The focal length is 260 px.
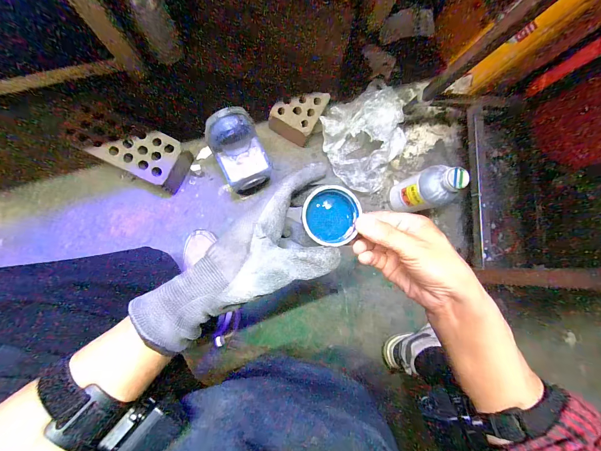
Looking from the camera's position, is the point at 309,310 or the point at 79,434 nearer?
the point at 79,434

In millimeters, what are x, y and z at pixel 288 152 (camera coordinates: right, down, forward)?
(-32, -194, 694)

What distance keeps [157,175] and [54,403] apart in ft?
1.498

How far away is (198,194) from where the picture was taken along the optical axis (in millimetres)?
649

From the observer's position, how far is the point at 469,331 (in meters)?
0.227

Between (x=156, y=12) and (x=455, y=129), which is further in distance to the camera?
(x=455, y=129)

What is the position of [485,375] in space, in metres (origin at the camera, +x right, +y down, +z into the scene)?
(0.163, 0.132, 0.229)

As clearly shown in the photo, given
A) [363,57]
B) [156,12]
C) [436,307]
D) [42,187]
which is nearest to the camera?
[436,307]

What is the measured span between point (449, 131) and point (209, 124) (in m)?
0.652

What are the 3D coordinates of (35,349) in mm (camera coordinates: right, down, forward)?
(-300, 140, 295)

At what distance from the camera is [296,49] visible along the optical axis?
702mm

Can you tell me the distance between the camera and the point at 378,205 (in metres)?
0.702

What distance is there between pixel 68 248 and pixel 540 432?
32.43 inches

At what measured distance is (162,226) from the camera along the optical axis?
2.043ft

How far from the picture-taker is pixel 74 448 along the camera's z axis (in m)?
0.179

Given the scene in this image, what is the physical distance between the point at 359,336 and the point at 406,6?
824 mm

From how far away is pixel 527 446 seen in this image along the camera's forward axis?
208 mm

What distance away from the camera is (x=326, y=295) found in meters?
0.661

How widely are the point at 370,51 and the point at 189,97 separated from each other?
19.21 inches

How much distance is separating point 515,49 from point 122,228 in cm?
94.9

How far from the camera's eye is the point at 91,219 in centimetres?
60.6

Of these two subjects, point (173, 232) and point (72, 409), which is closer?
point (72, 409)

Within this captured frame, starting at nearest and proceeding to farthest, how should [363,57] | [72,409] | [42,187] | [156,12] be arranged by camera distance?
[72,409]
[156,12]
[42,187]
[363,57]
